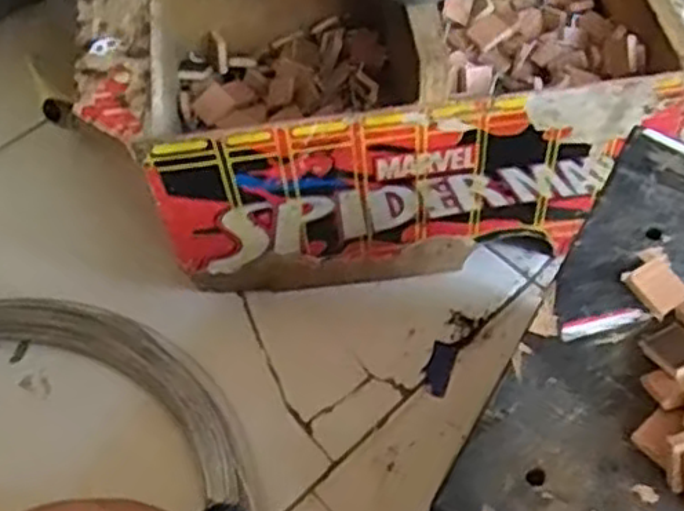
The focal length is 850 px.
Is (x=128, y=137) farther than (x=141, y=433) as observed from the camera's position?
No

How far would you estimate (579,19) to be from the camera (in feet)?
1.948

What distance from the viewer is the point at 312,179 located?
53.8 cm

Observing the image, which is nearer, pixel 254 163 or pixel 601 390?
pixel 601 390

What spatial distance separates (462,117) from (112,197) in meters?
0.375

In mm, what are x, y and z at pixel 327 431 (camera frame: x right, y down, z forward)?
(-10, 121, 576)

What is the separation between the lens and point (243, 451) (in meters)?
0.566

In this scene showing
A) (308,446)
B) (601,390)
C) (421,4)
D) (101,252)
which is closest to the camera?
(601,390)

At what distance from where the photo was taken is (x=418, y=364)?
1.968 ft

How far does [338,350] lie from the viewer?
61.2 centimetres

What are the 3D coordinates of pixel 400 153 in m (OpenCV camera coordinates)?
(0.037, -0.064, 0.531)

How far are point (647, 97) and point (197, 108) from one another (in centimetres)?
30.3

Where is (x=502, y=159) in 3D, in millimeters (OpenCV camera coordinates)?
(105, -63, 546)

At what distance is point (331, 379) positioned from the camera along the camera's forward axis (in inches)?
23.52

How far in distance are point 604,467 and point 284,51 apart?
16.01 inches

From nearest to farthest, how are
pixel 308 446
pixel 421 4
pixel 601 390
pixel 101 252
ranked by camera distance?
1. pixel 601 390
2. pixel 421 4
3. pixel 308 446
4. pixel 101 252

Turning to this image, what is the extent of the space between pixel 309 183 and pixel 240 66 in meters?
0.145

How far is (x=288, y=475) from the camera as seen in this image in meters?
0.559

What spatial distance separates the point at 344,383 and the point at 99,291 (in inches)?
11.30

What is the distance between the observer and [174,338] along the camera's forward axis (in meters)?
0.615

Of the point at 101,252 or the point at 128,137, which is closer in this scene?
the point at 128,137

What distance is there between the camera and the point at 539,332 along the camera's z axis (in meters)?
0.376

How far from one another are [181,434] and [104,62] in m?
0.246
